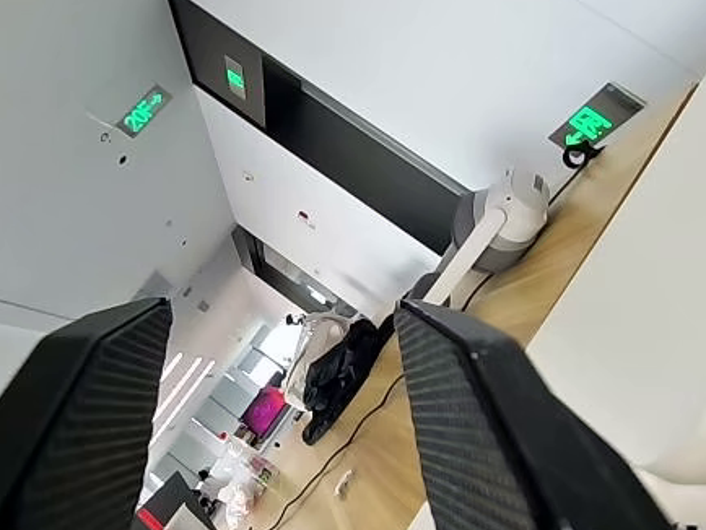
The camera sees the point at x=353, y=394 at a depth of 116.5 centimetres.
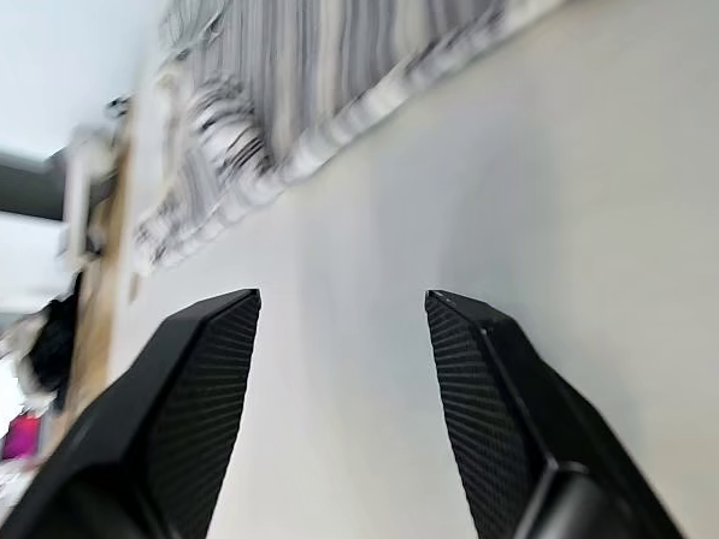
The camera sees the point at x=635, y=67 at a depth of 9.4 centimetres.
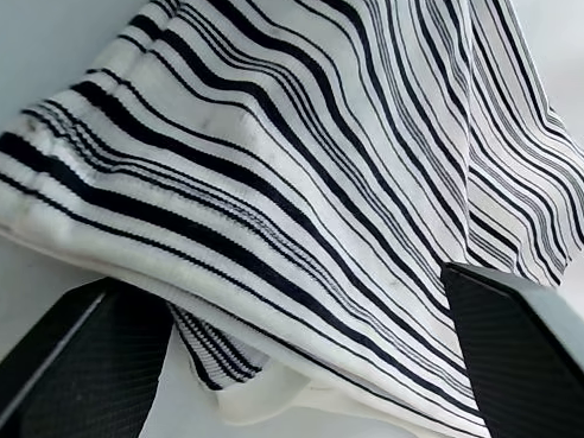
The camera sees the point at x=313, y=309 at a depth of 8.9 centimetres.
